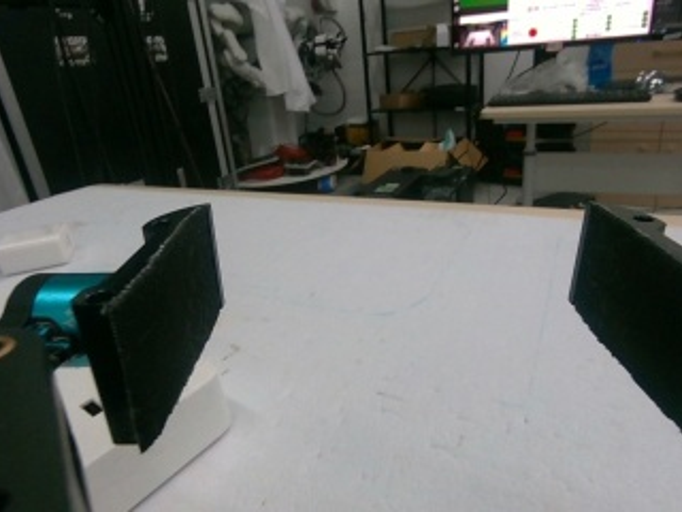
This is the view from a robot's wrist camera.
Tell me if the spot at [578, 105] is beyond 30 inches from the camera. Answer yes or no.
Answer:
Yes.
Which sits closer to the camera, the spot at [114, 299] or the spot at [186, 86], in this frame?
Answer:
The spot at [114, 299], by the look of it.
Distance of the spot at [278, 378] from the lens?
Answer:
9.3 inches, roughly.
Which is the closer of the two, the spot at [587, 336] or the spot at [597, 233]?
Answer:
It's the spot at [597, 233].
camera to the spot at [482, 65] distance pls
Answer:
116.0 inches or so.
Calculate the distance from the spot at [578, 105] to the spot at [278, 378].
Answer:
About 52.3 inches apart.
